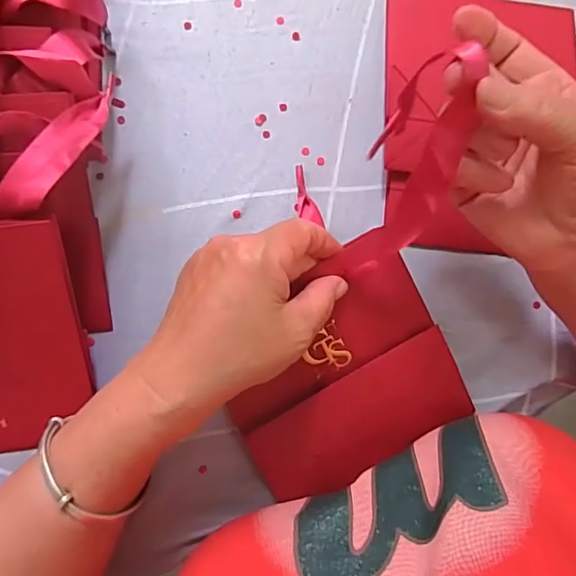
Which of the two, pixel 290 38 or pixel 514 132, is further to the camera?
pixel 290 38

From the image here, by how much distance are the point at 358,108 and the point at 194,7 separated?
0.132 meters

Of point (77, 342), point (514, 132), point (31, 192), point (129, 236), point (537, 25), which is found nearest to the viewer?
point (514, 132)

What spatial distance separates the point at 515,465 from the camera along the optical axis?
0.245m

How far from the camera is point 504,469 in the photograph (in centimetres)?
24.5

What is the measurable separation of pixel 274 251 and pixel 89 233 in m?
0.120

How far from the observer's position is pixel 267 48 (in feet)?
1.115

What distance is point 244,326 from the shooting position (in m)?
0.228

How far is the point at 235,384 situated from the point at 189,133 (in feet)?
0.601

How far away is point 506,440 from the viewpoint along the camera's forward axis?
0.856 ft

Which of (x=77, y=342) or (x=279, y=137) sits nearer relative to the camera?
(x=77, y=342)

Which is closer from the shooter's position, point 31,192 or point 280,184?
point 31,192

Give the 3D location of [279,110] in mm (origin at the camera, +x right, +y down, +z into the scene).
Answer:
(-6, -121, 335)

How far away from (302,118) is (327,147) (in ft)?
0.088

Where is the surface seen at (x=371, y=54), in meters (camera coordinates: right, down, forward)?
(0.059, -0.165, 0.346)

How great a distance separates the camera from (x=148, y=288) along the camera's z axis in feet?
1.045

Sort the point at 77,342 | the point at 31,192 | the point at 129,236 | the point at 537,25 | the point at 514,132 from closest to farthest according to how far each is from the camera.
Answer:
1. the point at 514,132
2. the point at 31,192
3. the point at 77,342
4. the point at 129,236
5. the point at 537,25

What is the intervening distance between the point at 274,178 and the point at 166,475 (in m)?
0.200

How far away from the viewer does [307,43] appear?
0.343 metres

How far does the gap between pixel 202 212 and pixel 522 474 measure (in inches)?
9.31

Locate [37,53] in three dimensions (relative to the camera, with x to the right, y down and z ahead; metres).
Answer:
(-0.130, -0.122, 0.255)

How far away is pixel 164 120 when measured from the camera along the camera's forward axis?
0.327 m

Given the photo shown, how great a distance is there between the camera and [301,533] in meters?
0.251
